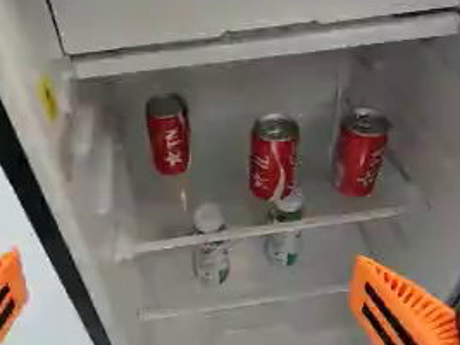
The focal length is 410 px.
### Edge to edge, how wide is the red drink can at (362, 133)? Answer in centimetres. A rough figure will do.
around 6 centimetres

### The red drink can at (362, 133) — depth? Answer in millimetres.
around 478 millimetres

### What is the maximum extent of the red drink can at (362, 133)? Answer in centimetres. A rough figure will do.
around 11 centimetres

